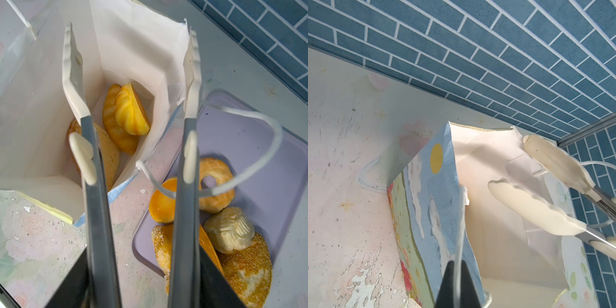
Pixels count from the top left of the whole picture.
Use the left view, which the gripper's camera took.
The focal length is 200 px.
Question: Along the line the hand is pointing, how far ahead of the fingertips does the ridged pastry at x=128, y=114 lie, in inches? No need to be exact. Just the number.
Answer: 10

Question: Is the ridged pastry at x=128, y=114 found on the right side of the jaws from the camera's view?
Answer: No.

